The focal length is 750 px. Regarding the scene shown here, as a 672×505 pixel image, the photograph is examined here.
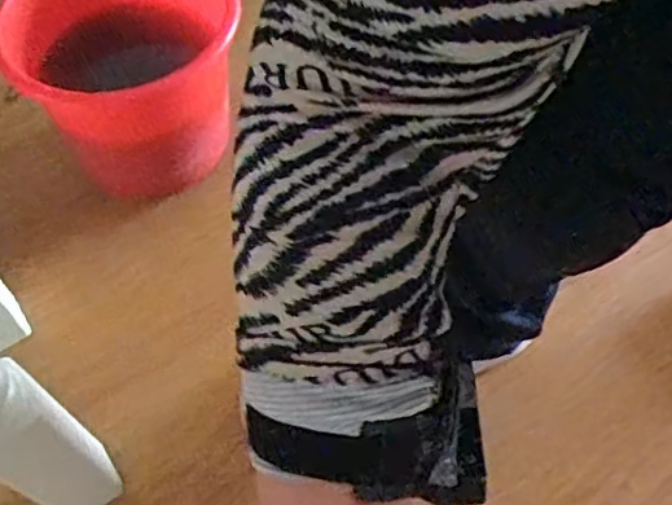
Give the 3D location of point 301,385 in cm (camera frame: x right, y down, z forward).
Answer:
(-1.4, 5.2, 29.6)

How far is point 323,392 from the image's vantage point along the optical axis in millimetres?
295

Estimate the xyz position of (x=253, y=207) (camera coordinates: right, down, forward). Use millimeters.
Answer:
(-32, -18, 290)

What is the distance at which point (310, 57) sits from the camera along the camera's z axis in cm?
26.2

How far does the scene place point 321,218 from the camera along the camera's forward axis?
0.28m

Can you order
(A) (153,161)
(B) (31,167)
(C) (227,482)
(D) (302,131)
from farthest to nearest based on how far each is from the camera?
(B) (31,167), (A) (153,161), (C) (227,482), (D) (302,131)

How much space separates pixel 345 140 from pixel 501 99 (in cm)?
5.7

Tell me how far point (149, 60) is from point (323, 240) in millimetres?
626

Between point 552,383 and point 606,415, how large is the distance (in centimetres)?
5.0

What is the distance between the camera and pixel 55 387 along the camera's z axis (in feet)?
2.16

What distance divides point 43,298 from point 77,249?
0.06 m

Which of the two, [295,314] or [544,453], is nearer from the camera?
[295,314]

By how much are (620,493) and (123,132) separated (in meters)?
0.51

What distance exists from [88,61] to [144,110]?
0.708ft

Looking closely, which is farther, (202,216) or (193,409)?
(202,216)

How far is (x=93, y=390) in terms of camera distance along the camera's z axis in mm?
662

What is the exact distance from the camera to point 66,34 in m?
0.73

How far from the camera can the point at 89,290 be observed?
28.33 inches

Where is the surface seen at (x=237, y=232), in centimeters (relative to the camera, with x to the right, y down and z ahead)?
(-4.0, -0.8, 30.4)

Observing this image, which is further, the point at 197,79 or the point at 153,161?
the point at 153,161

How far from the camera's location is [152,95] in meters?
0.61

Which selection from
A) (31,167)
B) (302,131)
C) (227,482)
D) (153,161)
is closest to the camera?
(302,131)

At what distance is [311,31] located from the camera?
0.842ft
